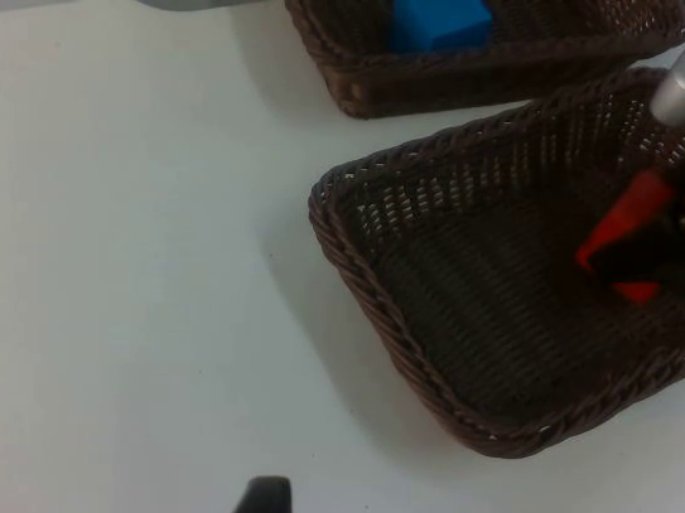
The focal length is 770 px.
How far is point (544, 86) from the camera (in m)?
0.560
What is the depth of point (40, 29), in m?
0.566
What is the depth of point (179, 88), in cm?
55.1
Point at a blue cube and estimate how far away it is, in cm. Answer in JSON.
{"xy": [427, 25], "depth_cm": 51.8}
